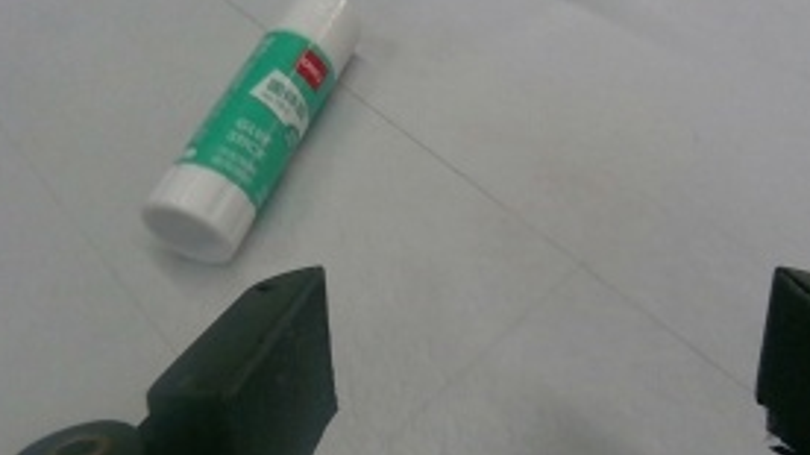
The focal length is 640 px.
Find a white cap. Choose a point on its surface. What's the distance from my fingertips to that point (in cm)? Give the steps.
Where the fingertips would meet: at (539, 309), depth ≈ 11.2 cm
White cap: at (198, 212), depth ≈ 15.9 cm
Ahead = object depth − fingertip depth = 15.9 − 11.2 = 4.7 cm
Right of the fingertips ≈ -8.2 cm
Down from the fingertips ≈ -2.1 cm
Straight-line distance = √(ahead² + right² + down²) = √(4.7² + (-8.2)² + (-2.1)²) = 9.7 cm
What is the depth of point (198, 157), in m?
0.166
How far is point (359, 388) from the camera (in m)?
0.158
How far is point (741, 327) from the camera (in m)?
0.163
